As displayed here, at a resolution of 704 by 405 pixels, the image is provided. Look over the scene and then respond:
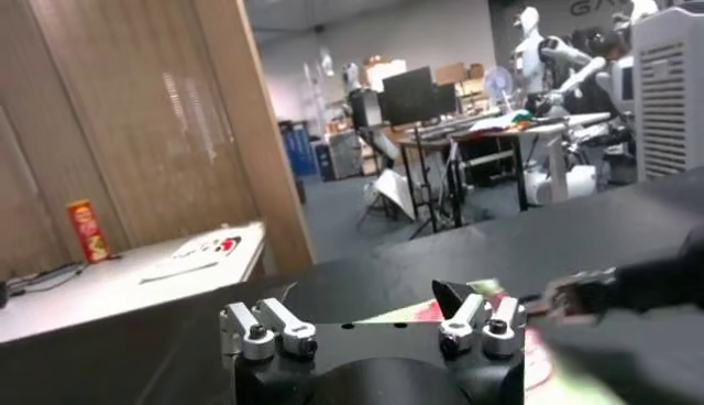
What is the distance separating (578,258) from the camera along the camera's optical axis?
50.3 cm

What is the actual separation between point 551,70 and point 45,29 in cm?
301.5

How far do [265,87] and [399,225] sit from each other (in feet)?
8.263

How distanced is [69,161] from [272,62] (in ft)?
19.056

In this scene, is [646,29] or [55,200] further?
[55,200]

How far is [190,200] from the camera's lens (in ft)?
4.717

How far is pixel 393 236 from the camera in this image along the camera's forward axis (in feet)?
10.305

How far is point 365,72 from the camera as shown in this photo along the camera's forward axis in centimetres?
661.6

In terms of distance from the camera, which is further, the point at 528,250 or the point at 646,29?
the point at 646,29

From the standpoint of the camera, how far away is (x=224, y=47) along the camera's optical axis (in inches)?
45.87

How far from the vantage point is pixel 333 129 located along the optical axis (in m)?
6.668

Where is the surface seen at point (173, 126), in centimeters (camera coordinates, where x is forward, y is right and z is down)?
(136.5, -68.0, -29.4)

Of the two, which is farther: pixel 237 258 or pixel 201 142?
pixel 201 142

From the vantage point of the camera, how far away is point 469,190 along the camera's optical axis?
3.895 meters

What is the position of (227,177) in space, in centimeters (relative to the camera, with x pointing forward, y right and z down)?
(147.4, -51.2, -10.5)

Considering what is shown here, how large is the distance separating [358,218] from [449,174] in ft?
5.674

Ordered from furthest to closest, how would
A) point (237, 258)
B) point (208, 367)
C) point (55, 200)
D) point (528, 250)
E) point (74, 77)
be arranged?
point (55, 200) > point (74, 77) > point (237, 258) > point (528, 250) > point (208, 367)

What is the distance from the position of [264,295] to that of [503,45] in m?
7.375

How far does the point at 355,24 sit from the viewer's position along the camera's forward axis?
644.1 cm

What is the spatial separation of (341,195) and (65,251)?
3975 millimetres

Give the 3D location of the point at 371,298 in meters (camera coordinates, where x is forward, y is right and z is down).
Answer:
(0.533, 0.028, 0.140)

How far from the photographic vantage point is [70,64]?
4.006 feet

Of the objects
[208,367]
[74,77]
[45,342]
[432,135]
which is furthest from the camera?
[432,135]
